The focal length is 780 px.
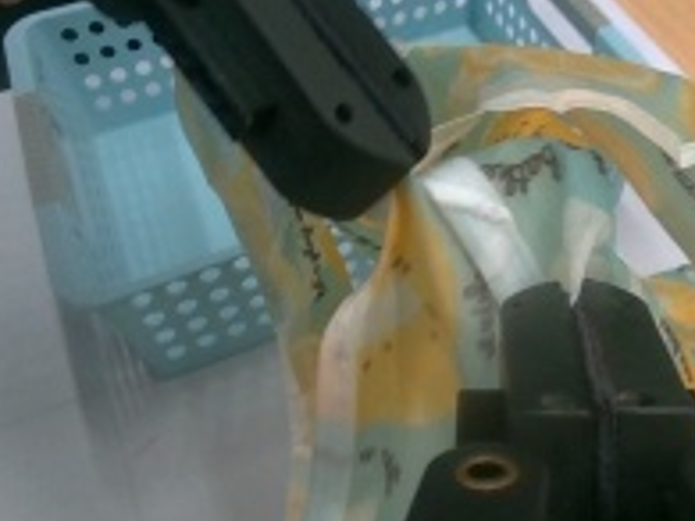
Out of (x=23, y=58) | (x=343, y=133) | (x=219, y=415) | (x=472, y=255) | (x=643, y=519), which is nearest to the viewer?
(x=643, y=519)

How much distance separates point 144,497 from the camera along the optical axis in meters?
0.37

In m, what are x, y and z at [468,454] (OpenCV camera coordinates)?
(0.012, 0.018, 0.072)

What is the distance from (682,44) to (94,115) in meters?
0.40

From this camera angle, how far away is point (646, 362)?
0.09 meters

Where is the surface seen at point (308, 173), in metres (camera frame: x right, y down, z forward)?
(-0.005, -0.013, 0.119)

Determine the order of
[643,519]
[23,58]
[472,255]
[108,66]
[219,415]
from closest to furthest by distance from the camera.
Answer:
1. [643,519]
2. [472,255]
3. [219,415]
4. [23,58]
5. [108,66]

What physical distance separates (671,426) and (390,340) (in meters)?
0.09

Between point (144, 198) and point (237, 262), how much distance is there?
6.03 inches

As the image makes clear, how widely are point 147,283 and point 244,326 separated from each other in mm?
63

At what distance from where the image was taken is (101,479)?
1.239 ft

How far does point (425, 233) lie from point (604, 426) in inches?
2.90

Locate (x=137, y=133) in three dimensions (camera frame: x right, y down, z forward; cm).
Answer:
(-12.5, -7.7, 51.4)

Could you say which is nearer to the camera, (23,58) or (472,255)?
(472,255)

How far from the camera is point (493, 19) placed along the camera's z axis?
51.4cm

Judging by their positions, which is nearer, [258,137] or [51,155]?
[258,137]

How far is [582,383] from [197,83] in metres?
0.07

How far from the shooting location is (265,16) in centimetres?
11.1

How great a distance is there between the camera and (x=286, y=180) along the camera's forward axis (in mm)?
124

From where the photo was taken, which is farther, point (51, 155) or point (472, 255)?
point (51, 155)

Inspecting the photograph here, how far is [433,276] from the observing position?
0.14 m

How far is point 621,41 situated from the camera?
0.40 metres

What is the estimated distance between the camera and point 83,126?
0.50 metres
